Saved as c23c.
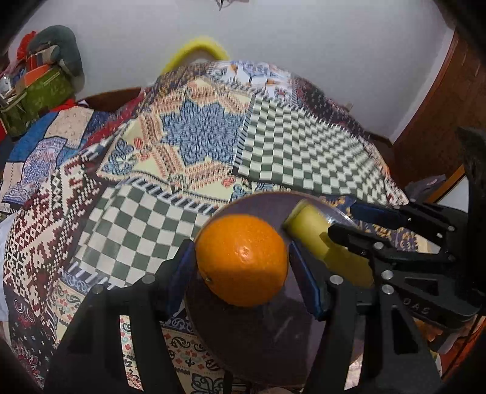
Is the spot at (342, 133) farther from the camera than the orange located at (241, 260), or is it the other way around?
The spot at (342, 133) is further away.
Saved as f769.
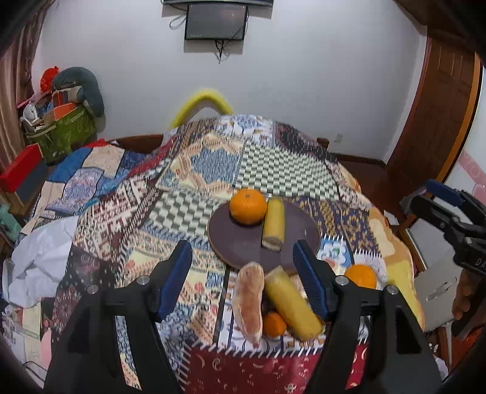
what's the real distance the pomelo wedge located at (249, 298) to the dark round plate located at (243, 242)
roughly 10.8 cm
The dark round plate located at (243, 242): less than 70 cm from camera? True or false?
True.
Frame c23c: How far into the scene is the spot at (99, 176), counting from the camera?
About 17.4 cm from the camera.
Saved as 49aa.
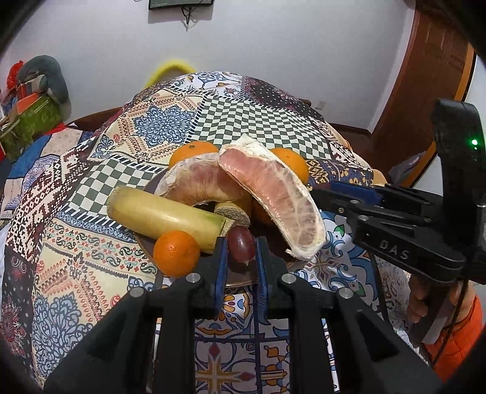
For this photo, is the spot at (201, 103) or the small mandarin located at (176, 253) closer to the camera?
Closer: the small mandarin located at (176, 253)
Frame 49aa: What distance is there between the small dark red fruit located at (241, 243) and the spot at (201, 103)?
approx 35.5 cm
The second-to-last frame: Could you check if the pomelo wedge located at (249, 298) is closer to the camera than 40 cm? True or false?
True.
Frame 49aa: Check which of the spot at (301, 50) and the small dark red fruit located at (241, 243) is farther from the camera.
The spot at (301, 50) is deeper.
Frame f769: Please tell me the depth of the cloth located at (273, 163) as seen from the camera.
Maybe 50.2 cm.
